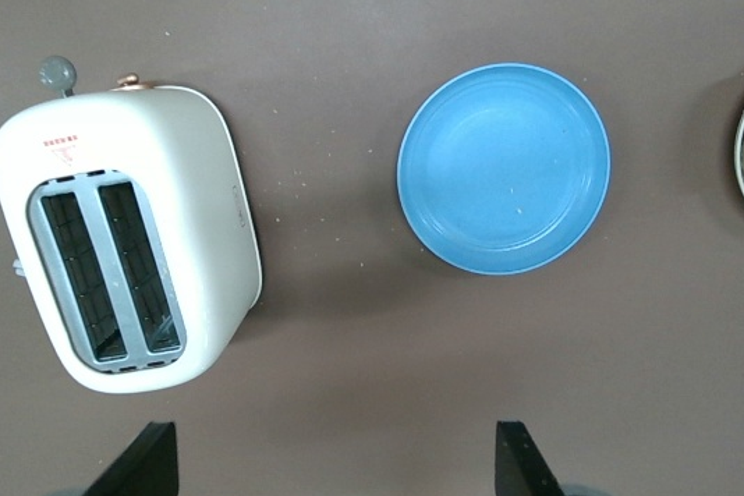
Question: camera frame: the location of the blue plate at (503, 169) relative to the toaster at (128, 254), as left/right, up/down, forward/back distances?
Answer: 308 millimeters right, 76 millimeters up, 121 millimeters forward

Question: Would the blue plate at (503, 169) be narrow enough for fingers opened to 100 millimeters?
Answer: No

